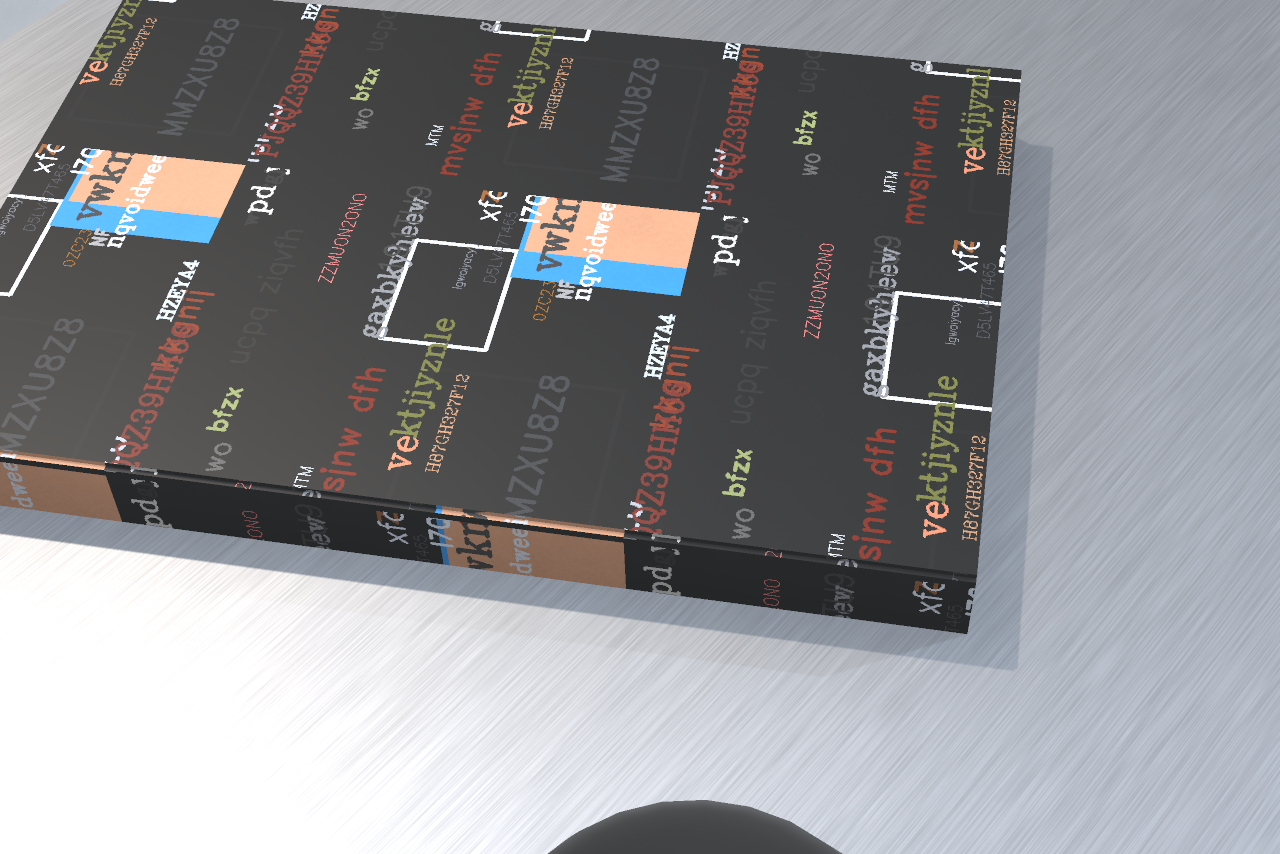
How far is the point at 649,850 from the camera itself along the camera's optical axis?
260 millimetres

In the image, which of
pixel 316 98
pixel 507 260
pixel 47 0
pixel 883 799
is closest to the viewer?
pixel 883 799

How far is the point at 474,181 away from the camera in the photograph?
0.420m

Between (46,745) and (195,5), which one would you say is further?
(195,5)

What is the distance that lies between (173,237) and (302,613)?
0.093 meters

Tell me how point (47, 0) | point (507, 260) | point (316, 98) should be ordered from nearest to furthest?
point (507, 260), point (316, 98), point (47, 0)

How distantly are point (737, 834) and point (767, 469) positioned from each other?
112 mm

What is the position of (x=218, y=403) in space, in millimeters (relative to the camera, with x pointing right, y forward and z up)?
(-81, 379, 5)

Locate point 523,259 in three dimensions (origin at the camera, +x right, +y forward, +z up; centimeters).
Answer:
(-2.4, 40.3, 3.4)

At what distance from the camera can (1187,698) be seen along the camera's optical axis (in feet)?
1.144

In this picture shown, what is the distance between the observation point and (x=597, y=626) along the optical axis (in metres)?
0.362

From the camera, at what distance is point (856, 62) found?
0.443 m

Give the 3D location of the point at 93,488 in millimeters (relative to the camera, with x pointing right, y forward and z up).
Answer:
(-104, 375, -12)

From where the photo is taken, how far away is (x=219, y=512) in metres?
0.373

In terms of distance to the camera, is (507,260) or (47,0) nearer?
(507,260)

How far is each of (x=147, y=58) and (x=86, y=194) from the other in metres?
0.047

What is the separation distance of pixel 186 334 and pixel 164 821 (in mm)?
102

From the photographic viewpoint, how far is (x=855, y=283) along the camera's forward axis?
0.396 meters

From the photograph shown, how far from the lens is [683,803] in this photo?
27.6 centimetres

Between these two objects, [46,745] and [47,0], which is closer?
[46,745]

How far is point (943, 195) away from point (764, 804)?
0.470 feet

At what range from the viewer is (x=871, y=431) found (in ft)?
1.214

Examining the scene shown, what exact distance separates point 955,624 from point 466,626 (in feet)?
0.294
